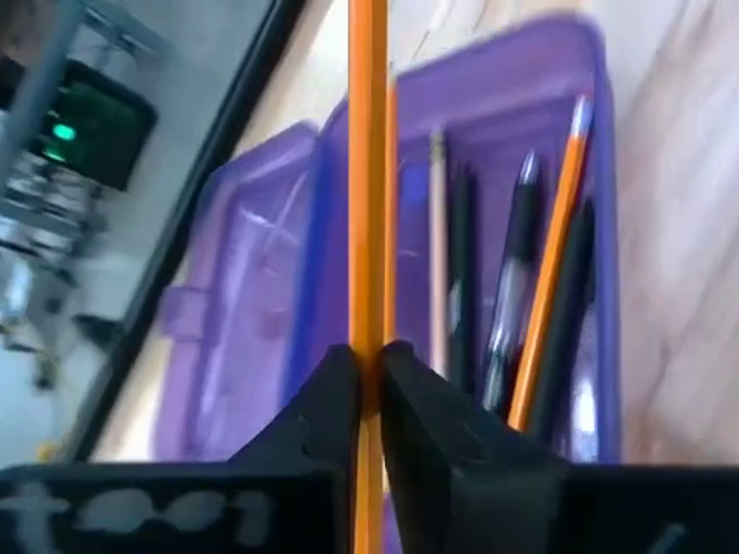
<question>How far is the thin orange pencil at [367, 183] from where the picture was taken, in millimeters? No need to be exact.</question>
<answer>The depth is 94 mm.</answer>
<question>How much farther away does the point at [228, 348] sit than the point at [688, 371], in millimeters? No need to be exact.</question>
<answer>Just about 150 mm.</answer>
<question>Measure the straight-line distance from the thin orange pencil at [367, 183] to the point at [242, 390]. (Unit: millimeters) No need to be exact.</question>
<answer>Roughly 244 mm in a straight line.</answer>
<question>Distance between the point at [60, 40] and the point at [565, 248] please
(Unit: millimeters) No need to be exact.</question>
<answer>Roughly 2795 mm in a straight line.</answer>
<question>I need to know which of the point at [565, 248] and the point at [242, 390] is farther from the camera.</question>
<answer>My answer is the point at [242, 390].</answer>
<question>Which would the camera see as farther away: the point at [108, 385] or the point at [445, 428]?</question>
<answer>The more distant is the point at [108, 385].</answer>
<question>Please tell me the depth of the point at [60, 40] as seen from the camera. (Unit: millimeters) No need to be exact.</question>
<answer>Close to 2246 mm.</answer>
